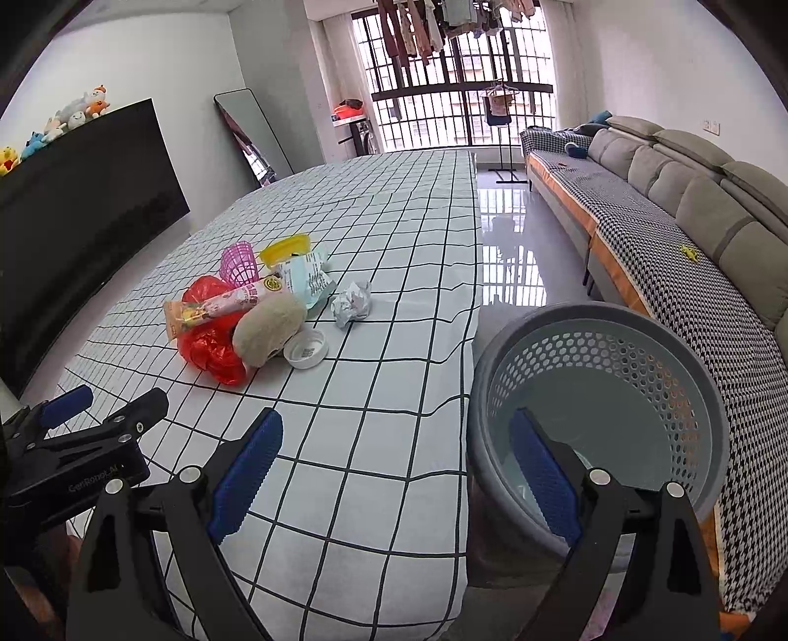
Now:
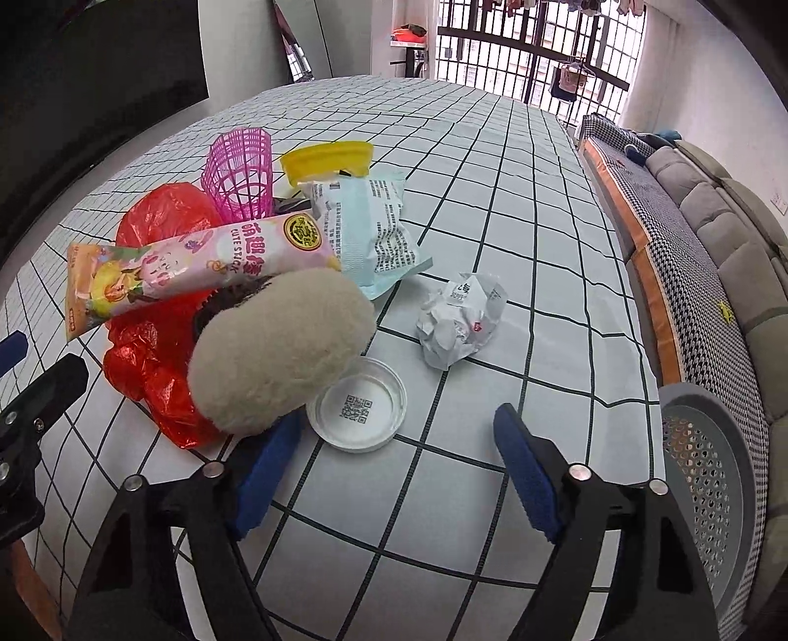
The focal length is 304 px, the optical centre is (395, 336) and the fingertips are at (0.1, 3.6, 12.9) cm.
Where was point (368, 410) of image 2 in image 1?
[312, 351]
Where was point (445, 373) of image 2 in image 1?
[349, 330]
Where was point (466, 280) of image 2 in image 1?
[350, 284]
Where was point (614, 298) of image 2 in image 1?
[465, 268]
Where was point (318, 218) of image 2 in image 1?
[280, 278]
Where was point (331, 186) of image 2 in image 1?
[286, 263]
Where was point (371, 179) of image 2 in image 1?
[307, 254]
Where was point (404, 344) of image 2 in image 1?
[329, 324]
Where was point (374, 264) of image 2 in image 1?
[310, 292]
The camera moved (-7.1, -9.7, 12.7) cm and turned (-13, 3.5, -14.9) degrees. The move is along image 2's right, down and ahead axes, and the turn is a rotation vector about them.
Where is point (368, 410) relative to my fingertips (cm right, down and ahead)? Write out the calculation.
In image 1: (312, 351)
Lens distortion: small
Corrected for the turn = (312, 351) rotated by (13, -3.5, 14.9) degrees = (298, 256)
Disparity in y = 256 − 410 = -154 px
Pixels from centre = 256 − 336 = -80 px
Depth = (focal length × move down − pixels from centre × move ahead) / disparity = (304 × (-9.7) − (-80) × 12.7) / (-154) = (-2948.8 − (-1016)) / (-154) = -1932.8 / (-154) = 12.6 cm
Right of the camera = (x − centre x) × depth / focal length = (368 − 395) × 12.6 / 304 = -1.1 cm
Down from the camera = (y − centre y) × depth / focal length = (410 − 336) × 12.6 / 304 = 3.1 cm
From the fingertips = (right, down, depth) − fingertips = (-1.1, 3.1, 12.6) − (0.1, 3.6, 12.9) = (-1.2, -0.5, -0.3) cm
Would closing now pinch that exact spot? yes
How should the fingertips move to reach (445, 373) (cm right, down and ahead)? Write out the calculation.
In image 1: (349, 330)
Lens distortion: small
Corrected for the turn = (349, 330) rotated by (13, -3.5, 14.9) degrees = (340, 245)
Disparity in y = 245 − 373 = -128 px
Pixels from centre = 245 − 336 = -91 px
Depth = (focal length × move down − pixels from centre × move ahead) / disparity = (304 × (-9.7) − (-91) × 12.7) / (-128) = (-2948.8 − (-1155.7)) / (-128) = -1793.1 / (-128) = 14.0 cm
Right of the camera = (x − centre x) × depth / focal length = (445 − 395) × 14.0 / 304 = 2.3 cm
Down from the camera = (y − centre y) × depth / focal length = (373 − 336) × 14.0 / 304 = 1.7 cm
From the fingertips = (right, down, depth) − fingertips = (2.3, 1.7, 14.0) − (0.1, 3.6, 12.9) = (2.2, -1.9, 1.1) cm
Would closing now pinch that exact spot? no
